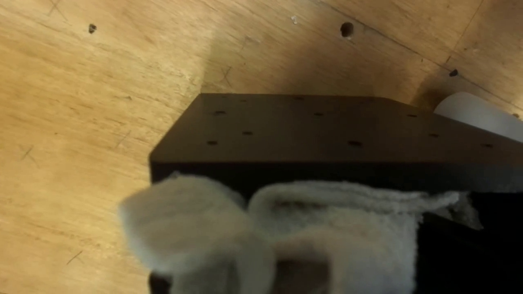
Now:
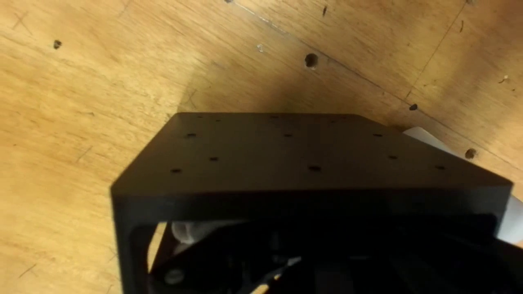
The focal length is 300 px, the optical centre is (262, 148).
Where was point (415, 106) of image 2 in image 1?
[455, 71]
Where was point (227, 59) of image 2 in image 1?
[260, 33]
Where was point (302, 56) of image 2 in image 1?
[337, 26]
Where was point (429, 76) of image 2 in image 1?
[469, 38]
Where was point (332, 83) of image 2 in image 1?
[368, 52]
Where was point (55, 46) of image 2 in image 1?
[90, 31]
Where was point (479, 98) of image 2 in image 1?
[522, 59]
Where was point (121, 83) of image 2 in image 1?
[156, 65]
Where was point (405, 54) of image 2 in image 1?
[444, 17]
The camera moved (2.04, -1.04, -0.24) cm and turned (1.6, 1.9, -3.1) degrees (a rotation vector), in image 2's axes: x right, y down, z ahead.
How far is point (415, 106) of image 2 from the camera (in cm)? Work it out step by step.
Match in image 1: (455, 71)
Lens distortion: small
With the camera's turn undone = (455, 71) rotated by (-1.6, -1.9, 3.1) degrees = (444, 91)
Shift in x = 444 - 415 = 29 px
Pixels from centre = 444 - 262 = 182 px
Depth = (focal length * move right - pixels from centre * move ahead) / shift = (300 * 2.04 - 182 * (-0.24)) / 29 = (612 - (-43.68)) / 29 = 655.68 / 29 = 22.6 cm
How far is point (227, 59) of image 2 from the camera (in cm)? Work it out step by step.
Match in image 1: (260, 33)
Lens distortion: small
With the camera's turn undone = (260, 33) rotated by (-1.6, -1.9, 3.1) degrees = (256, 42)
Shift in x = 256 - 227 = 29 px
Pixels from centre = 256 - 262 = -6 px
Depth = (focal length * move right - pixels from centre * move ahead) / shift = (300 * 2.04 - (-6) * (-0.24)) / 29 = (612 - 1.44) / 29 = 610.56 / 29 = 21.1 cm
